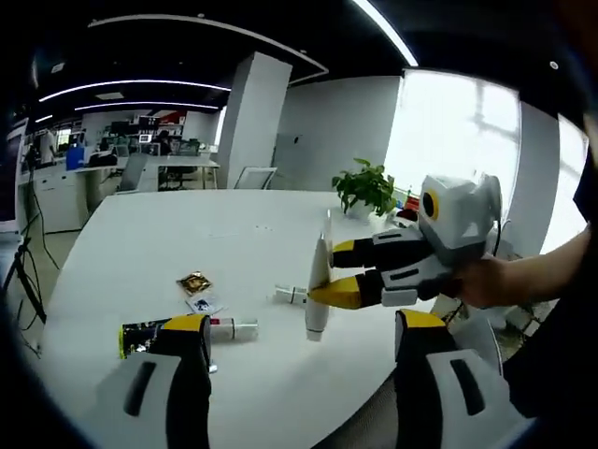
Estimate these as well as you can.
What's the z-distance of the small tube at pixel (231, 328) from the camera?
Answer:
26.2 centimetres.
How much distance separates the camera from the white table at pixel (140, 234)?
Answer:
46.8 centimetres.
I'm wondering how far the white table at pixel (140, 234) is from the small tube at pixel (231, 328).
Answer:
47.1 centimetres.
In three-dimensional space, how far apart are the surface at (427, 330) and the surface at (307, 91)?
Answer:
405.9 centimetres.
